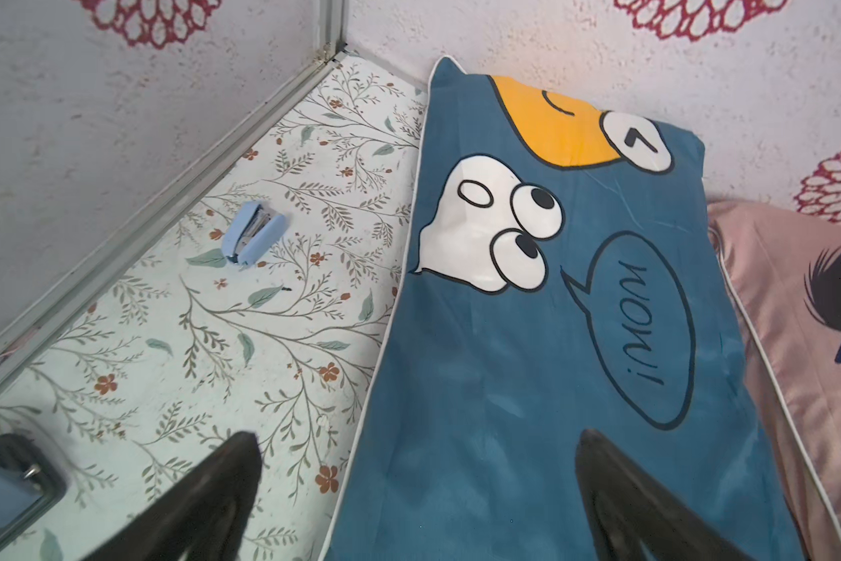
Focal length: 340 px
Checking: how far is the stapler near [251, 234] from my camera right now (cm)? 31.4 centimetres
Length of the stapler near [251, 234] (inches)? 2.4 inches
